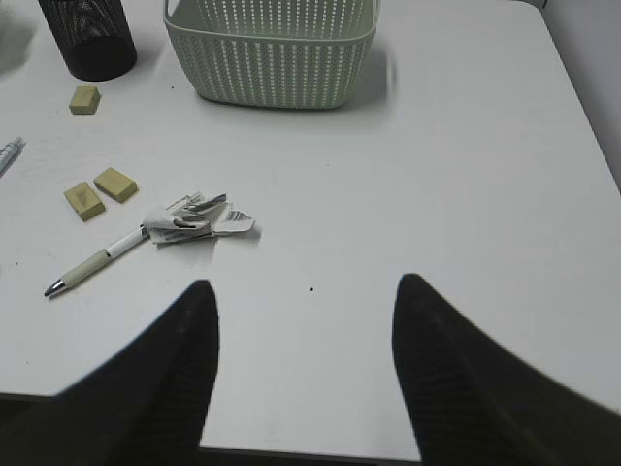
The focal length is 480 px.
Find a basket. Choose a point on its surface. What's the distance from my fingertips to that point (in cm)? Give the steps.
Where the fingertips would meet: at (308, 314), depth ≈ 12.1 cm
Basket: at (272, 49), depth ≈ 44.0 cm
Ahead = object depth − fingertip depth = 44.0 − 12.1 = 31.9 cm
Right of the fingertips ≈ -3.6 cm
Down from the fingertips ≈ -17.8 cm
Straight-line distance = √(ahead² + right² + down²) = √(31.9² + (-3.6)² + (-17.8)²) = 36.7 cm
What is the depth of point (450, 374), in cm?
8.2
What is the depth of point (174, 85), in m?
0.54
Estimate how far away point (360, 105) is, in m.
0.52
